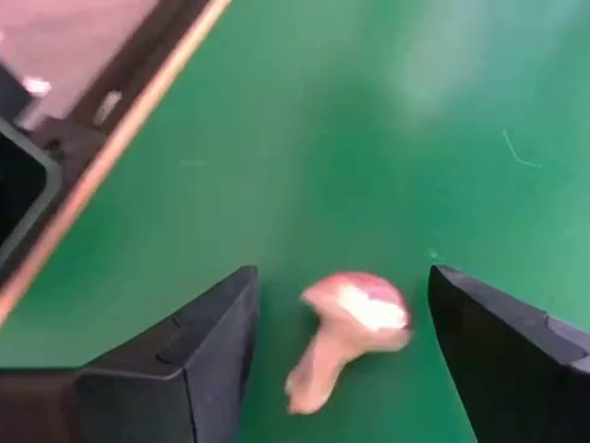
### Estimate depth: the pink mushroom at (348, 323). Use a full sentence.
The pink mushroom at (348, 323) is at a depth of 0.094 meters.

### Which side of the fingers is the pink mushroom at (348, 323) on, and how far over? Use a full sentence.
The arm's lateral step to align the jaws with the pink mushroom at (348, 323) is 0.003 meters left.

